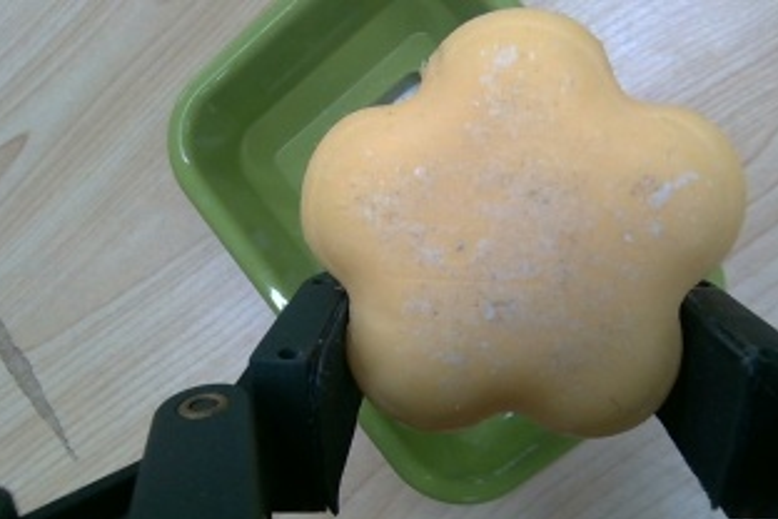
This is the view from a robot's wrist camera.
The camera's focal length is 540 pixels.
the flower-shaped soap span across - 6.1 centimetres
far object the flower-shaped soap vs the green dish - the green dish
